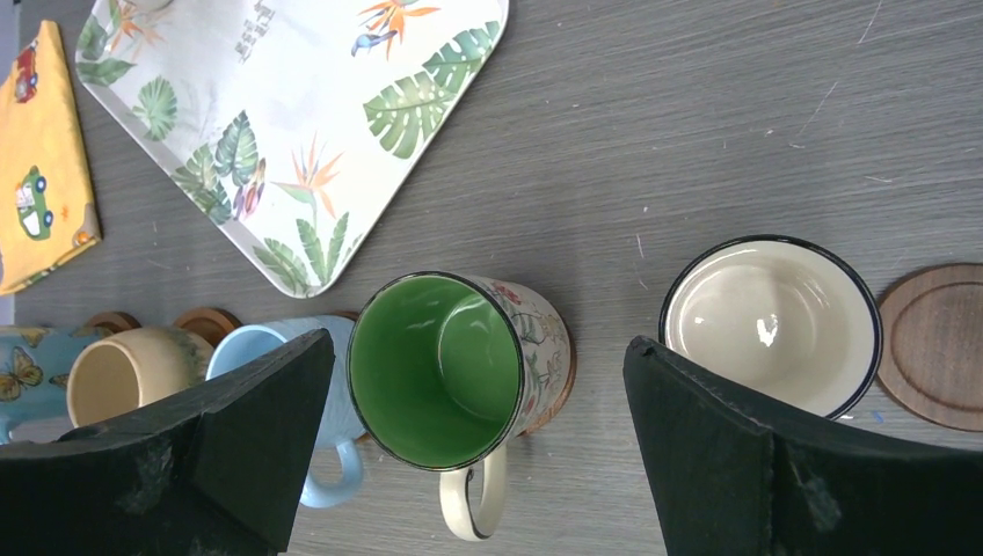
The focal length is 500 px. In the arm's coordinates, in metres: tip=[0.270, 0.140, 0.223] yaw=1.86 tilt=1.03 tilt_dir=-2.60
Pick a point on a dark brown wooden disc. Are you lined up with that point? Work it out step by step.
Dark brown wooden disc: at (930, 373)
Spot straight below the gripper: (597, 339)
Offset right in the picture ≈ 0.181 m
Offset up in the picture ≈ -0.018 m
Picture right, in the arm's axes = (cos(yaw), sin(yaw)) = (cos(1.86), sin(1.86)) = (-0.285, 0.958)
Picture up, in the arm's axes = (-sin(yaw), cos(yaw)) = (-0.958, -0.285)
Move = offset right × picture right + offset up × picture up = 0.181 × (-0.285, 0.958) + (-0.018) × (-0.958, -0.285) = (-0.034, 0.179) m
Goal = tip + move = (0.270, 0.140) + (-0.034, 0.179) = (0.236, 0.319) m
Distance to move = √((-0.034)² + 0.179²) = 0.182 m
Lined up (within 0.02 m)? 0.182 ≥ 0.02, so no
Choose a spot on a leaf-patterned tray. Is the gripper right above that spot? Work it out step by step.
Leaf-patterned tray: at (281, 97)
Spot straight below the gripper: (597, 339)
Offset right in the picture ≈ -0.275 m
Offset up in the picture ≈ 0.216 m
Picture right, in the arm's axes = (cos(yaw), sin(yaw)) = (cos(1.86), sin(1.86)) = (-0.285, 0.958)
Picture up, in the arm's axes = (-sin(yaw), cos(yaw)) = (-0.958, -0.285)
Move = offset right × picture right + offset up × picture up = -0.275 × (-0.285, 0.958) + 0.216 × (-0.958, -0.285) = (-0.129, -0.325) m
Goal = tip + move = (0.270, 0.140) + (-0.129, -0.325) = (0.141, -0.185) m
Distance to move = √((-0.129)² + (-0.325)²) = 0.350 m
Lined up (within 0.02 m)? 0.350 ≥ 0.02, so no
